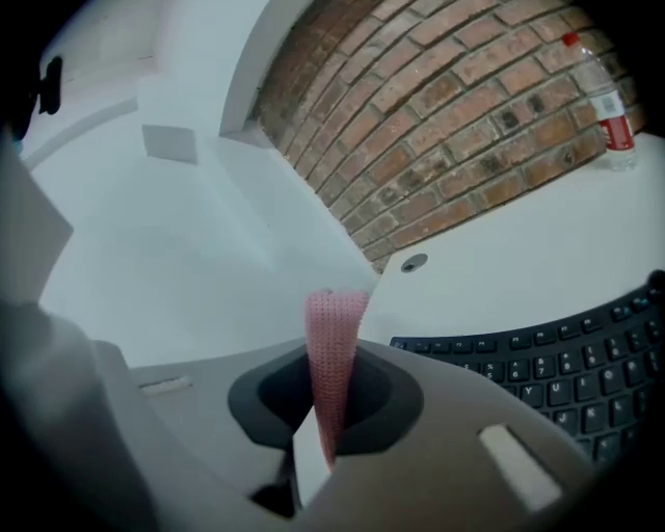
Operator: How far back from the lens is the pink cloth at (x=333, y=353), in centimeters? Number only.
Robot: 7.2
Operator: depth from camera for pixel (x=223, y=193)
I need it in centimeters. Number only.
Robot: 40.5
Operator: When you look at this photo, can you tell me which of the two, pixel (x=366, y=357) or pixel (x=203, y=240), is positioned farther away from the camera that took it?
Robot: pixel (x=203, y=240)
Operator: So how far away from us is pixel (x=246, y=249) in this picture, in centimeters? Number only.
Robot: 41.5
